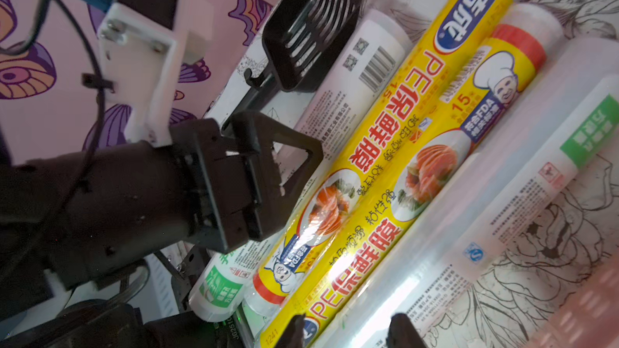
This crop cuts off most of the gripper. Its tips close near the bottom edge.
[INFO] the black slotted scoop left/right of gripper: Left
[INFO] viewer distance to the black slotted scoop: 26.8cm
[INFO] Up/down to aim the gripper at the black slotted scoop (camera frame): Up
